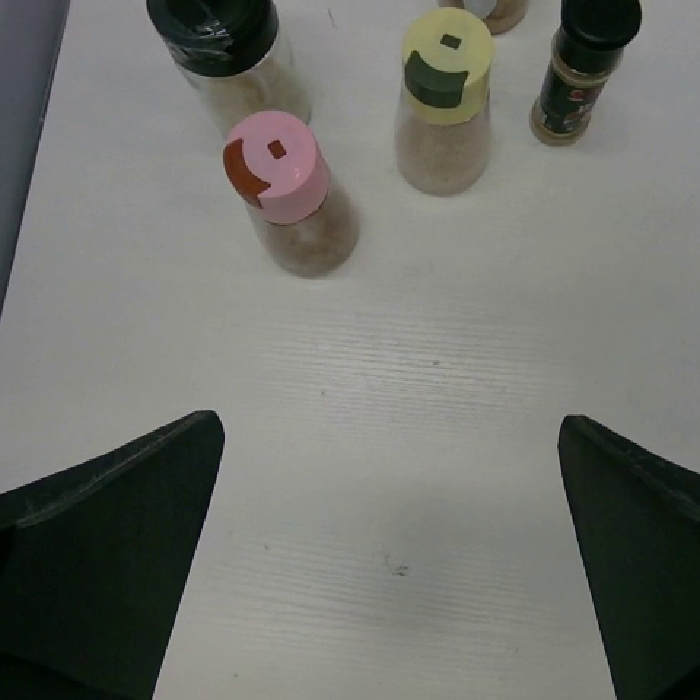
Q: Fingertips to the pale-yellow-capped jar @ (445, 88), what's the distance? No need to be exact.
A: 200 millimeters
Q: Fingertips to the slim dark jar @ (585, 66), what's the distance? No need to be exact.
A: 250 millimeters
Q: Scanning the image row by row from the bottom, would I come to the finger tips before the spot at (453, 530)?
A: no
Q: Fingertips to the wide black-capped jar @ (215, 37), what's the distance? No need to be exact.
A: 238 millimeters
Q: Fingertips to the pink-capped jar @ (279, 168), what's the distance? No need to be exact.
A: 174 millimeters
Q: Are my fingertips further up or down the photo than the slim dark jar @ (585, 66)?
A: down
